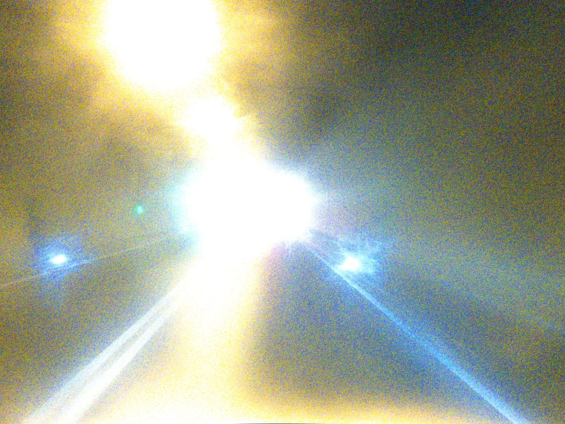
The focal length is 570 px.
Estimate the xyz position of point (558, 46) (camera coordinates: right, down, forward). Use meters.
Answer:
(3.34, -1.91, 6.93)

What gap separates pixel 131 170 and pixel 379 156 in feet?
48.5

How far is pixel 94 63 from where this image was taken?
13.8 metres

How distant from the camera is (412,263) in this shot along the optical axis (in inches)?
529

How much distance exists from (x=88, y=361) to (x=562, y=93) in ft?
20.4

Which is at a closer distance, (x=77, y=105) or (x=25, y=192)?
(x=25, y=192)

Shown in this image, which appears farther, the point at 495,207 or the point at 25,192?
the point at 25,192

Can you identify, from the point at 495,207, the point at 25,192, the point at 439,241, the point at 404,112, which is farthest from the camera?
the point at 25,192

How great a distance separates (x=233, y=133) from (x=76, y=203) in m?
8.44

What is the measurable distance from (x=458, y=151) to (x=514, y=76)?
270 centimetres

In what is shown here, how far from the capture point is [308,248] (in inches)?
999

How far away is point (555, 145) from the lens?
23.2 feet

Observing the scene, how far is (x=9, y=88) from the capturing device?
46.2 ft

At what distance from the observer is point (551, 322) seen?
691 cm

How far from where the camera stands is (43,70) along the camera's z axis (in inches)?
551

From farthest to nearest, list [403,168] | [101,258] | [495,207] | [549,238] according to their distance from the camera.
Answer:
[101,258] → [403,168] → [495,207] → [549,238]

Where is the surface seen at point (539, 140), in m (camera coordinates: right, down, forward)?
(3.41, -0.91, 7.61)

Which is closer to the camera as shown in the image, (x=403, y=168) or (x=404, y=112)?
(x=404, y=112)

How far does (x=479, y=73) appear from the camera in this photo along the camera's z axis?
30.0 ft

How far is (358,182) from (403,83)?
9581mm

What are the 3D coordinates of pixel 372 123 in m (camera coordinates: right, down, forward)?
(2.78, -2.59, 17.55)

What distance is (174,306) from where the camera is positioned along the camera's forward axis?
30.8 ft

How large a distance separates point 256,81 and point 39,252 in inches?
328
